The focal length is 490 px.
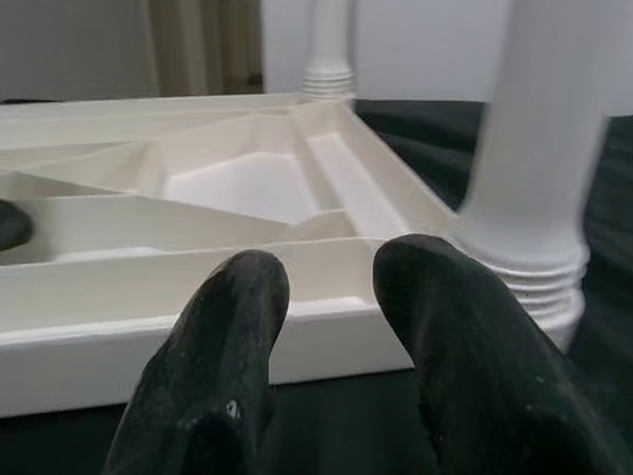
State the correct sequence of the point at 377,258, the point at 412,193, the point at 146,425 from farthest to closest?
1. the point at 412,193
2. the point at 377,258
3. the point at 146,425

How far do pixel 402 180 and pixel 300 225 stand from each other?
0.076m

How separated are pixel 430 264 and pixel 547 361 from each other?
0.026 metres

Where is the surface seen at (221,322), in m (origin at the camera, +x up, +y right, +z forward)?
(-0.012, -0.013, 0.069)

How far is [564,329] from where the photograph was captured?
0.183 metres

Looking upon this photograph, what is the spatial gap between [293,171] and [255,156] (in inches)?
1.58

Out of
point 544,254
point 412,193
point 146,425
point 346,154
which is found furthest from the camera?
point 346,154

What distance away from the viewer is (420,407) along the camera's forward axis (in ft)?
0.275

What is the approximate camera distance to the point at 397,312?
92 mm

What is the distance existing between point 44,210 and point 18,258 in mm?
30

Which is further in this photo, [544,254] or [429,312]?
[544,254]

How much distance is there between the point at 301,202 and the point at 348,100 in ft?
0.511

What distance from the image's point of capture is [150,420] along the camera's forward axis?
0.193ft

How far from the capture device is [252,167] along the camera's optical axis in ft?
1.291

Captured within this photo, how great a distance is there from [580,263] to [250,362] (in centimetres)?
15.2

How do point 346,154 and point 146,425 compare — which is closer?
point 146,425

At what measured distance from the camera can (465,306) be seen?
0.231ft

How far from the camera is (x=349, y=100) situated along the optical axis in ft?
1.495

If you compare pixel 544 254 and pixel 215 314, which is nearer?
pixel 215 314

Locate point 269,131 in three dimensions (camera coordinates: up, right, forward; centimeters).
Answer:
(8.8, -4.0, 40.4)

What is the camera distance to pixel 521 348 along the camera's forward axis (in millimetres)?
64

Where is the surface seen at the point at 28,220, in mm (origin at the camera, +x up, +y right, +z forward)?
(8, -136, 225)

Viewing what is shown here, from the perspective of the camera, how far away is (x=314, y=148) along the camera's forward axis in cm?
38.7
